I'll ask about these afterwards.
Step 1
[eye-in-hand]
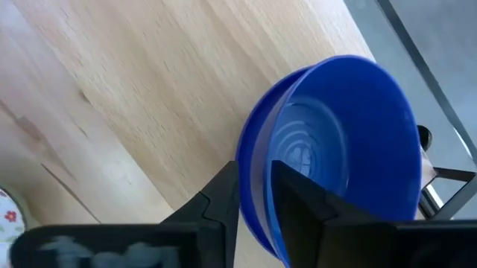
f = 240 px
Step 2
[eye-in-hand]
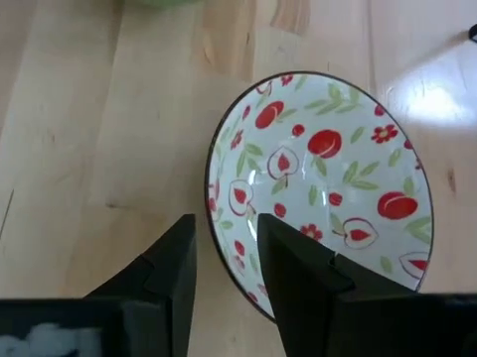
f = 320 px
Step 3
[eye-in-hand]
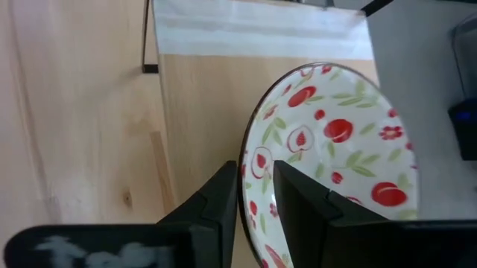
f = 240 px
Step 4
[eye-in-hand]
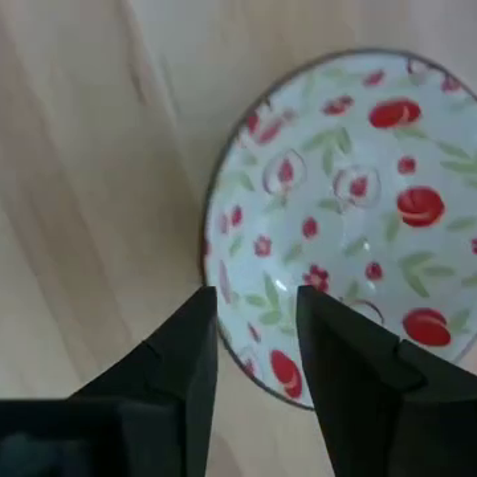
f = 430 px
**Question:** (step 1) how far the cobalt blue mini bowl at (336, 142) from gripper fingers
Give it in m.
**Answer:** 0.088m.

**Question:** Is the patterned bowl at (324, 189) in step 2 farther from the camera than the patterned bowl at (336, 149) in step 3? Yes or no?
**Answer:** Yes.

